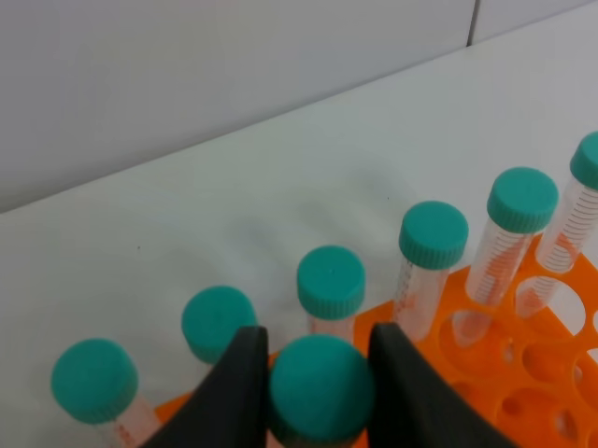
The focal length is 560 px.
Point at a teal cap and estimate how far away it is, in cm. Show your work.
Position in the image: (94, 380)
Edges: (65, 351), (124, 409)
Apparent span = √((124 − 65)² + (409 − 351)²) = 83 px
Physical span ≈ 2.3 cm
Distance = focal length × physical span / apparent span = 560 × 2.3 / 83 = 15.5 cm
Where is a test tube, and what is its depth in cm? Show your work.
Position in the image: (331, 273)
Edges: (297, 282), (363, 299)
Apparent span = √((363 − 297)² + (299 − 282)²) = 68 px
Physical span ≈ 2.1 cm
Distance = focal length × physical span / apparent span = 560 × 2.1 / 68 = 17.3 cm
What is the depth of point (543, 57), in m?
0.43
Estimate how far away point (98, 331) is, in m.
0.30
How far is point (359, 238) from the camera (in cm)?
33.1
